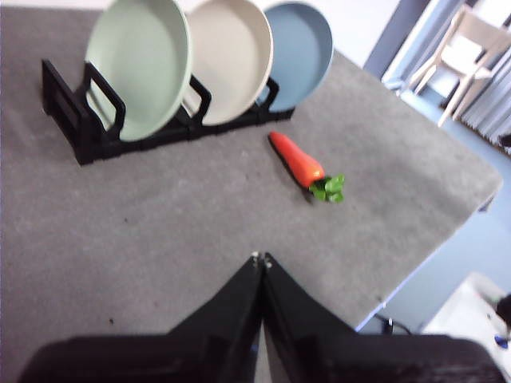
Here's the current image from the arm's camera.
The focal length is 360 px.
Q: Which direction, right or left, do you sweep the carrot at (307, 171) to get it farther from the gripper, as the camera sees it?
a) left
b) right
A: b
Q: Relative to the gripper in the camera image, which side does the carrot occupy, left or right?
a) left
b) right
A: b
